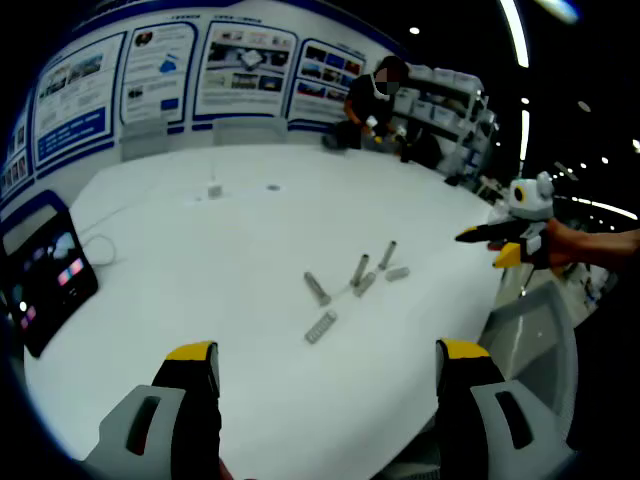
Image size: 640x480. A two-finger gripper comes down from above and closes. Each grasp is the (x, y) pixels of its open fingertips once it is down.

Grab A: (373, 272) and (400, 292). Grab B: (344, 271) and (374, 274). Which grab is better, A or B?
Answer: B

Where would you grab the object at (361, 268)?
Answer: [[351, 259], [376, 279]]

